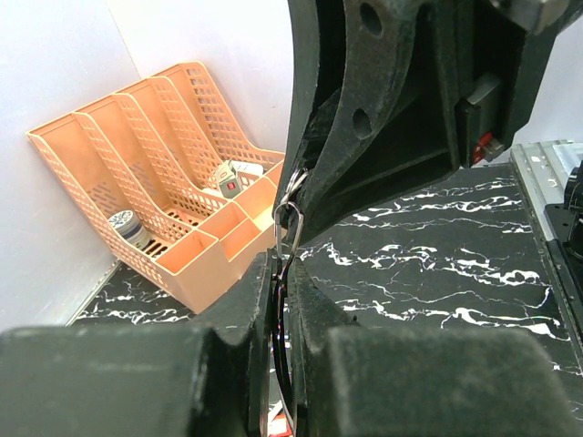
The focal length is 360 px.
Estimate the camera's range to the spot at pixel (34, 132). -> 58.2 centimeters.
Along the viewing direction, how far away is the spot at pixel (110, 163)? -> That's 65.1 centimeters.
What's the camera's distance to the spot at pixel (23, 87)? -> Around 57.5 centimeters.
